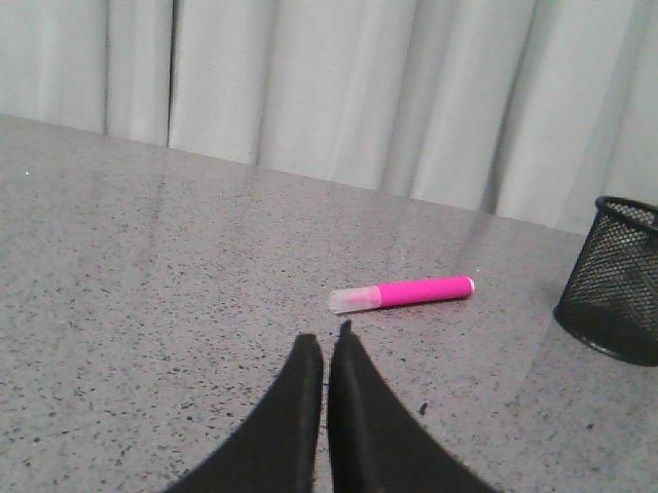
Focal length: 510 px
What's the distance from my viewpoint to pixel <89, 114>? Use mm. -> ~578 millimeters
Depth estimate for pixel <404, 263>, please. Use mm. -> ~435 millimeters
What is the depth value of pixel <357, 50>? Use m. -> ~0.553 meters
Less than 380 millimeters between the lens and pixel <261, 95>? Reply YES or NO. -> NO
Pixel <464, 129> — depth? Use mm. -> ~600 millimeters
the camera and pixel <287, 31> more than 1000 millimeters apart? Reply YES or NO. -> NO
